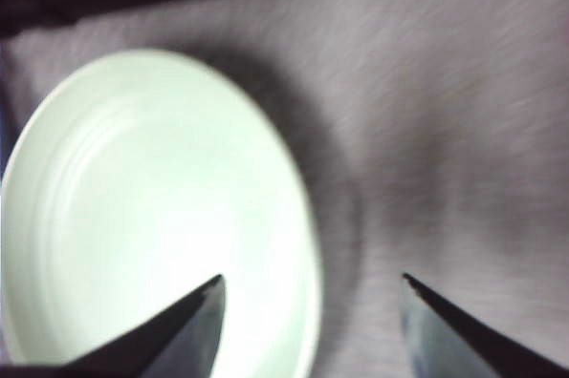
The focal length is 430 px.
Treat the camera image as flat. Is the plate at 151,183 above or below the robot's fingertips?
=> above
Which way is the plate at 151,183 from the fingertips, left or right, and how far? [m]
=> 0.090 metres to the left
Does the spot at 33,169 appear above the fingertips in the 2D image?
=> yes
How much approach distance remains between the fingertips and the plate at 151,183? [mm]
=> 113 millimetres
